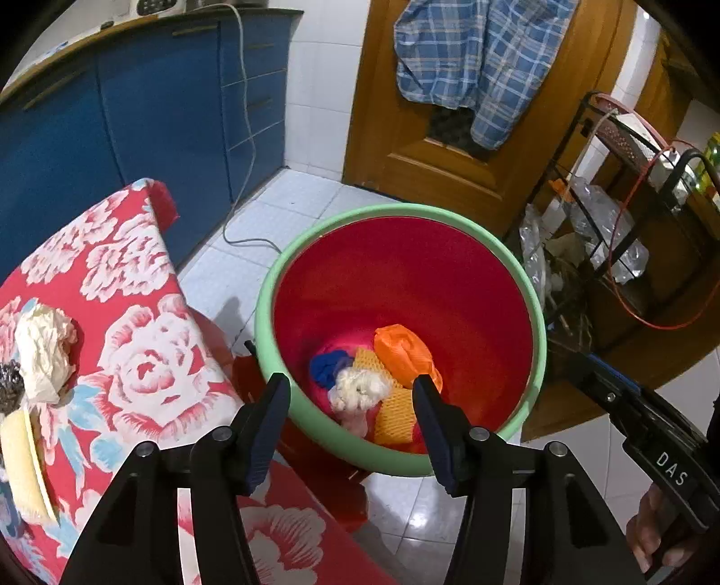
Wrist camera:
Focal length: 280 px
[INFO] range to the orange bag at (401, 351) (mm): 400
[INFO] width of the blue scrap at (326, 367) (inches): 1.6
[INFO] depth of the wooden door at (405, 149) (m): 0.942
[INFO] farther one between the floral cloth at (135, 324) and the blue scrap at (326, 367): blue scrap
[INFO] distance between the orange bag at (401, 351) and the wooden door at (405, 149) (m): 0.880
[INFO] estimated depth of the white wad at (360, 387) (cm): 36.2
